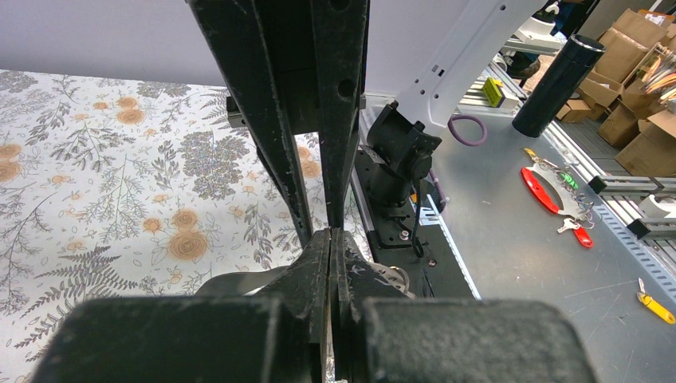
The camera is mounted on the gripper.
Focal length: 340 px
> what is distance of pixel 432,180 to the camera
599 mm.
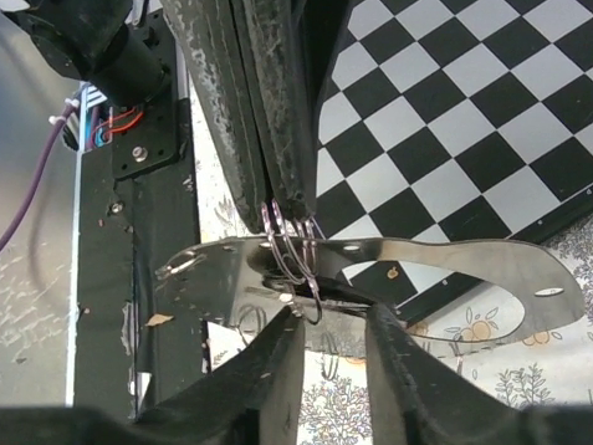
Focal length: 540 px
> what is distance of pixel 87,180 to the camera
535 mm.
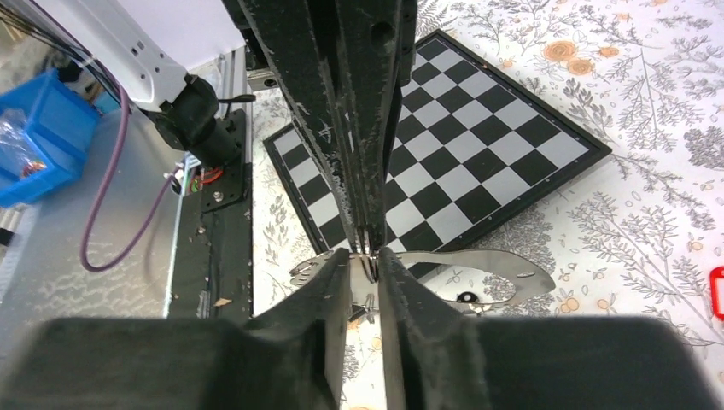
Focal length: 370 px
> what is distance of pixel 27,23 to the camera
643 mm.
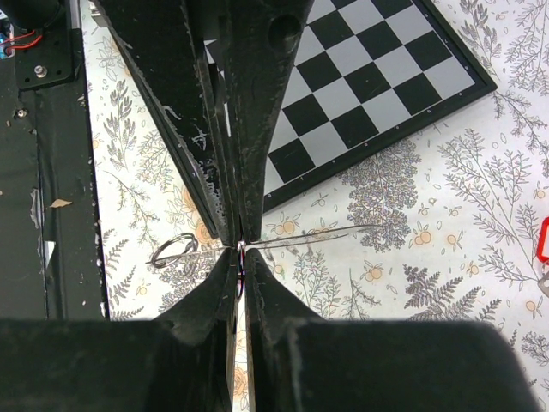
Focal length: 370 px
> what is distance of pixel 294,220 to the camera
379 mm.
